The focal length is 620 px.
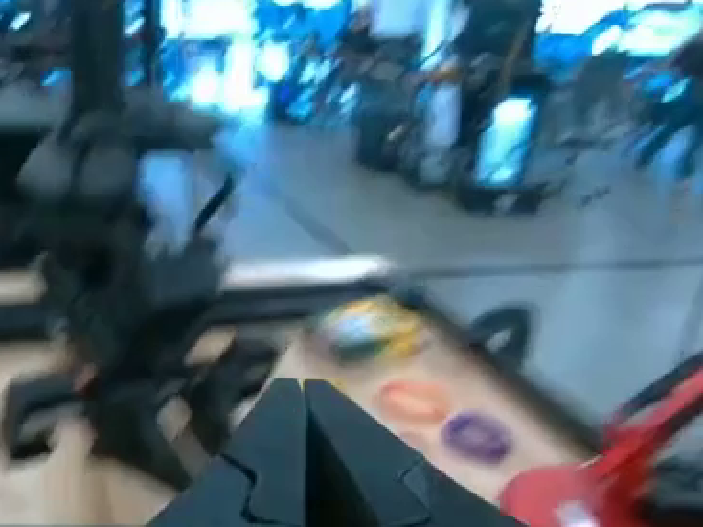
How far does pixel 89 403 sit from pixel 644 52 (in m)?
4.962

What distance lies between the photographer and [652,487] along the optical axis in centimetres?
43.0

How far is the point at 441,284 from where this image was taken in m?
3.121

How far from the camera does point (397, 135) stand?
467.2 cm

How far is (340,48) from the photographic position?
484.9 centimetres

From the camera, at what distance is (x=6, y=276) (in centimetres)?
69.7

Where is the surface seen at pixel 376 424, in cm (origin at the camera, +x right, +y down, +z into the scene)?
(0.3, 2.2, 8.7)

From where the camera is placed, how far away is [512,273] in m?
3.410

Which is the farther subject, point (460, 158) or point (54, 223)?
point (460, 158)

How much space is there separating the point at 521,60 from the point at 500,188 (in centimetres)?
86.6

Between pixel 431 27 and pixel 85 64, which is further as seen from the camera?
pixel 431 27

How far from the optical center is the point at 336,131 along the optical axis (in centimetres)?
502.9

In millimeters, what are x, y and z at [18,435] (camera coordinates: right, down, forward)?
(-165, 86, 283)

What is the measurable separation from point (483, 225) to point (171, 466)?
3.874m

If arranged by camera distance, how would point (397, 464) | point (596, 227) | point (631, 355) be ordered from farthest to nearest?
1. point (596, 227)
2. point (631, 355)
3. point (397, 464)

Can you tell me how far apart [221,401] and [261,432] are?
0.939ft

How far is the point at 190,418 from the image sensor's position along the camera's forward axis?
36.7cm

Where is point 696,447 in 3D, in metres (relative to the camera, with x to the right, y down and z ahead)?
(0.248, 0.135, 0.490)

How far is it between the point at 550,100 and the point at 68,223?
15.368 ft

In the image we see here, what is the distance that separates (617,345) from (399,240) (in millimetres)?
1269

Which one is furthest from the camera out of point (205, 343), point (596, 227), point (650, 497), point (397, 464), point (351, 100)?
point (351, 100)

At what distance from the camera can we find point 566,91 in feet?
15.171

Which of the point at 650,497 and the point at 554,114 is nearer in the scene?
the point at 650,497
